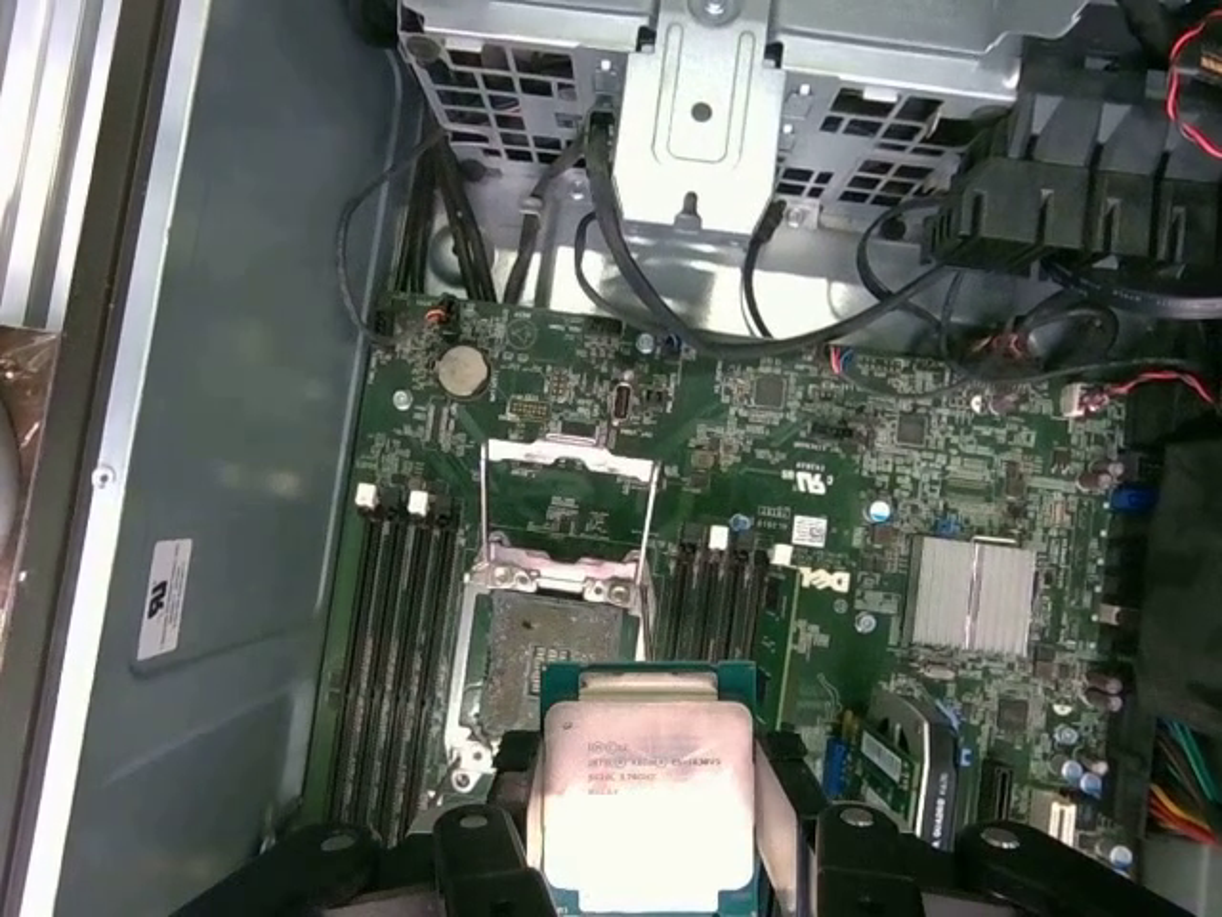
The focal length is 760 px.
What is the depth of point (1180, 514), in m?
0.261
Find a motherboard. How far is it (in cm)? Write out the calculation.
Pixel: (579, 488)
Endpoints: (338, 567), (1099, 583)
Size in pixels = √((1099 − 338)² + (583 − 567)²) = 761 px
Actual size ≈ 30.2 cm
Distance from the camera = focal length × actual size ÷ size in pixels = 760 × 30.2 ÷ 761 = 30.2 cm
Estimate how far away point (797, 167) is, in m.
0.290
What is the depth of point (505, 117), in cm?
28.2
